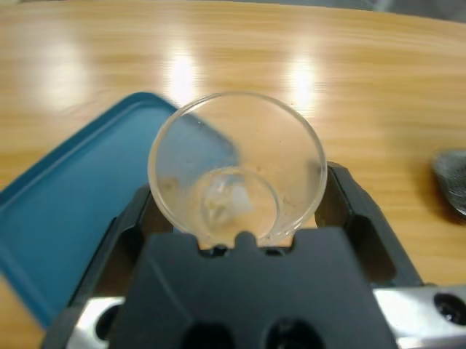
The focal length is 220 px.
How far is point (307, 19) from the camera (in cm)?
36.9
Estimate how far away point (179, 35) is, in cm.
33.3
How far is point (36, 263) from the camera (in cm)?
19.5
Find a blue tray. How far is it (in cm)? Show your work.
Pixel: (66, 219)
Edges: (10, 282), (134, 94)
Apparent size = √((134 − 10)² + (282 − 94)²) = 225 px
Real size ≈ 23.0 cm
Distance = focal length × real size ÷ apparent size = 220 × 23.0 ÷ 225 = 22.5 cm
